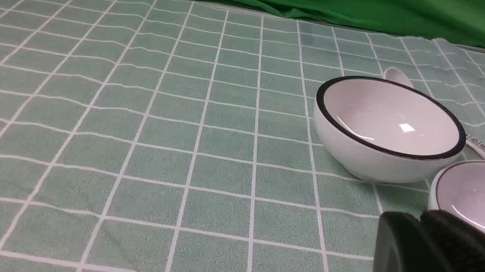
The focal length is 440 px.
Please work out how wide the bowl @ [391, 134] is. To grasp the bowl @ [391, 134], the gripper must open about 10.7 cm.
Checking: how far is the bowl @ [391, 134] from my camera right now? The depth at the bowl @ [391, 134] is 37.5 cm.
